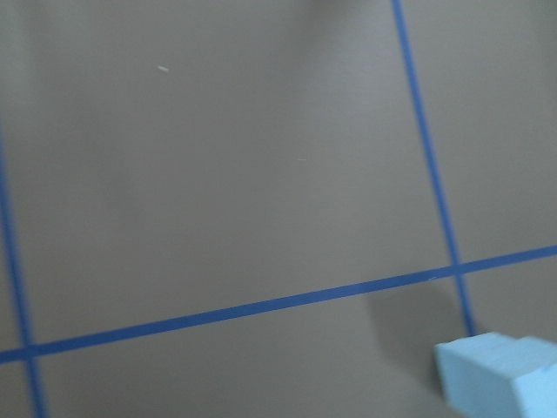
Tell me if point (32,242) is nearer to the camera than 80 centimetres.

Yes.

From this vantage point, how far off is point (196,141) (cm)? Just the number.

39.3

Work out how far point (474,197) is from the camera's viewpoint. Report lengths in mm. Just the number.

420

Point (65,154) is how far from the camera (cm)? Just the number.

37.8

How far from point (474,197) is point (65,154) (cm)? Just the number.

40.7

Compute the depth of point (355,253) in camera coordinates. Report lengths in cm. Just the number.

40.0

